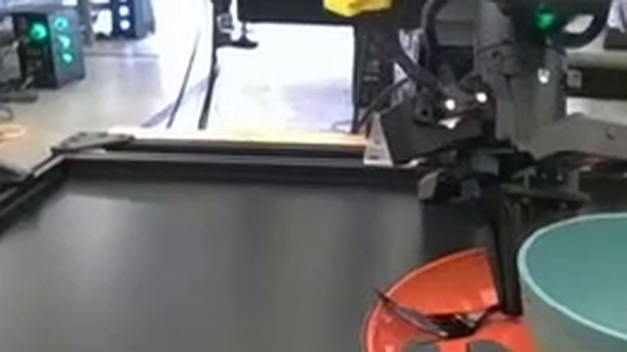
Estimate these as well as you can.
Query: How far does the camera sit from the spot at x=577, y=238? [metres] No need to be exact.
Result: It's 0.38 metres away.
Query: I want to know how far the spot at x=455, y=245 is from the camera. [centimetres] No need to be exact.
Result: Close to 57 centimetres.
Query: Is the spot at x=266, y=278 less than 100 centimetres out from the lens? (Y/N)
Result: Y
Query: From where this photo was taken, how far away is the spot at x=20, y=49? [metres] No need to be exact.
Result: It's roughly 4.65 metres from the lens.
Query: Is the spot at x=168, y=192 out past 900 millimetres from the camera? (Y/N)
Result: N
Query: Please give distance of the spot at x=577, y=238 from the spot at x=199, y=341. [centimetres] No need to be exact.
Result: I get 22 centimetres.
